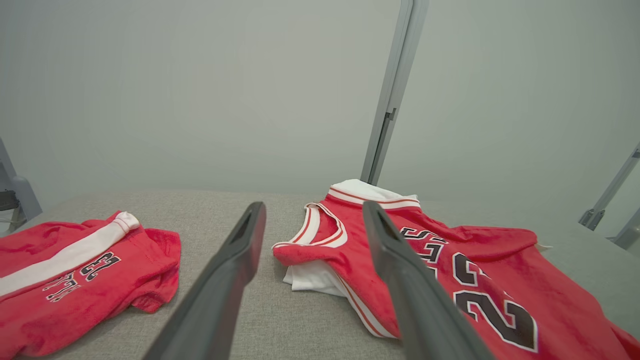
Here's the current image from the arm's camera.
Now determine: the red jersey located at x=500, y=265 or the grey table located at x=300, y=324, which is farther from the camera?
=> the red jersey
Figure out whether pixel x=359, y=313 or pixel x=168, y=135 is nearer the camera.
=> pixel x=359, y=313
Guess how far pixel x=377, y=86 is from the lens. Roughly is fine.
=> around 25in
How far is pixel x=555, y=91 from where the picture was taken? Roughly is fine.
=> around 27in
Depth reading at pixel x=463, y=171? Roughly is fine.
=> around 31in
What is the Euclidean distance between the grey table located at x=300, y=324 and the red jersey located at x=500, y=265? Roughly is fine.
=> around 11in
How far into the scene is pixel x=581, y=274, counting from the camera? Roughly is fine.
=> around 13in
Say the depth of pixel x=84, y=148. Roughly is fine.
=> around 23in
